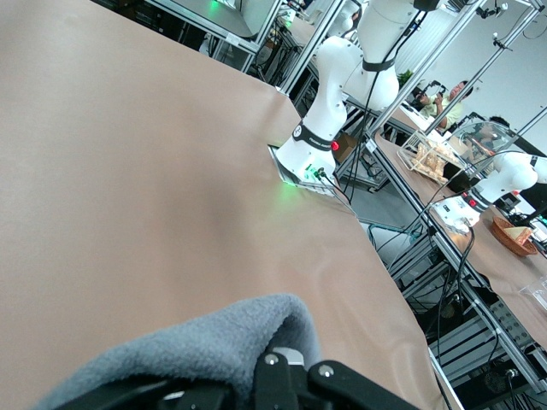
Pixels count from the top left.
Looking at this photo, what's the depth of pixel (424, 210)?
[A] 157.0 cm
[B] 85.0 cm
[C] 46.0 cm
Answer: A
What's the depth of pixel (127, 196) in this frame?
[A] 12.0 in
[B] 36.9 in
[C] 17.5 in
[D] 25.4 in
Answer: D
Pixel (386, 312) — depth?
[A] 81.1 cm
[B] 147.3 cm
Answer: A
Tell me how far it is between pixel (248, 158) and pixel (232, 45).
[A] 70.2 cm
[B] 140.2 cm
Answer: B
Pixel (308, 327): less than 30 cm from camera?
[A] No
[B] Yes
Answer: B
